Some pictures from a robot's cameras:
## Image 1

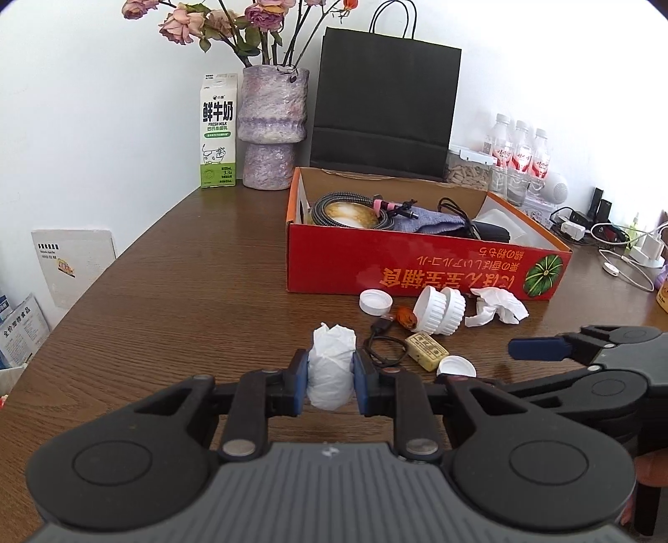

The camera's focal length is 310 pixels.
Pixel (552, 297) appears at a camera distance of 33.7 cm.
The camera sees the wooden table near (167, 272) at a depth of 30.6 cm.
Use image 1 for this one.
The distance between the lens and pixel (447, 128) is 49.7 cm.
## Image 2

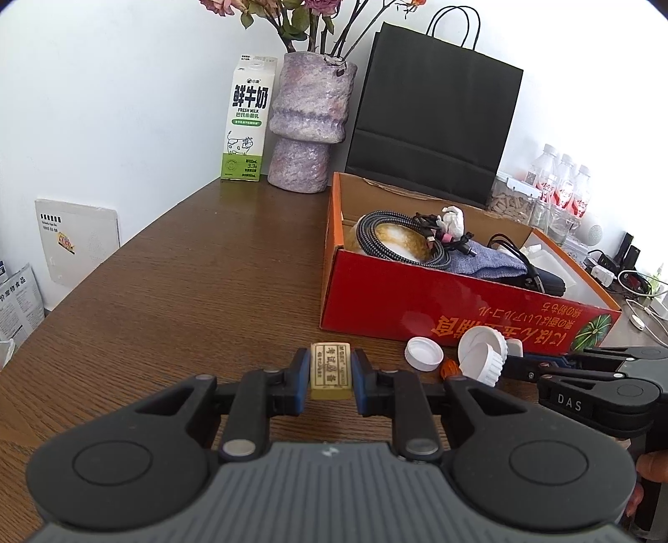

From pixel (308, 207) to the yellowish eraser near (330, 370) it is 36.8 cm.
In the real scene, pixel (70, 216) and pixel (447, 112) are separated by 101.6 cm, point to point.
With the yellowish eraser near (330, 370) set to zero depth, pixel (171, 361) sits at 5.3 cm.
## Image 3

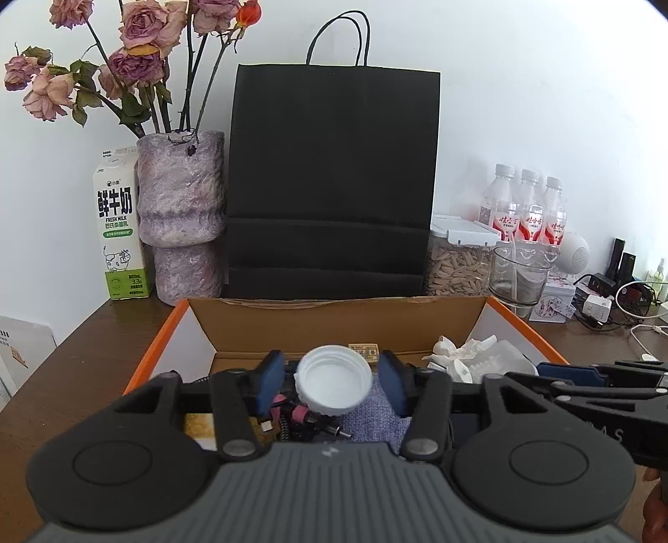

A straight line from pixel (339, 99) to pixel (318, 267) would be 21.2 cm long.
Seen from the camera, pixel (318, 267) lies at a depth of 39.6 cm.
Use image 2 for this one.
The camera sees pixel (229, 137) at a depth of 48.2 cm.
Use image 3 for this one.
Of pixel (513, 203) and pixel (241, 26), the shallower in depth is pixel (241, 26).
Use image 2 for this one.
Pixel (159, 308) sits 22.0 cm from the camera.
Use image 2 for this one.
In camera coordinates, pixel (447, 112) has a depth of 43.0 cm.
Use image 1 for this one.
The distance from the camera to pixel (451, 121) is 49.0 cm.
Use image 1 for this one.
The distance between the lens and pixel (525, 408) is 6.9 cm.
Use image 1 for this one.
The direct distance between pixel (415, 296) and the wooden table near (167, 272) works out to 26.4 cm.
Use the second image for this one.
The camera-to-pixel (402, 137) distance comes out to 46.1 cm.
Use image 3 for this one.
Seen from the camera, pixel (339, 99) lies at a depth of 32.6 cm.
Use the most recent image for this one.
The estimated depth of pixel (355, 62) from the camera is 36.1 cm.
